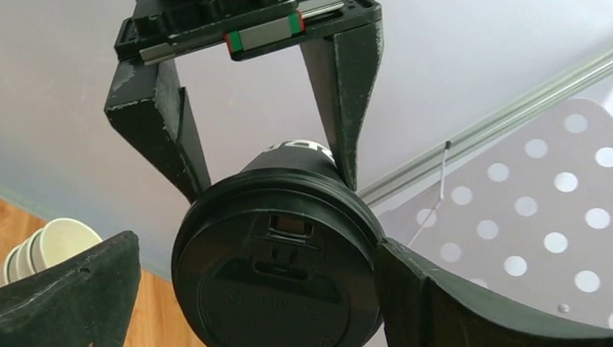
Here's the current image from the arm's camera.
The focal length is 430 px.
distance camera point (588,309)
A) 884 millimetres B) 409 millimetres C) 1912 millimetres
B) 409 millimetres
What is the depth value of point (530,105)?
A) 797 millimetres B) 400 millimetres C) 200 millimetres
A) 797 millimetres
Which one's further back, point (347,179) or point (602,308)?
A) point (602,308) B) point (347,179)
A) point (602,308)
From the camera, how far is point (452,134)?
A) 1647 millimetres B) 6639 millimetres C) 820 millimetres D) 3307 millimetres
C) 820 millimetres
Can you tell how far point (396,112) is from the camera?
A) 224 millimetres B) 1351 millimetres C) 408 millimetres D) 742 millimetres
D) 742 millimetres
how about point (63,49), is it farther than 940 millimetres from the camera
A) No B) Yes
A) No
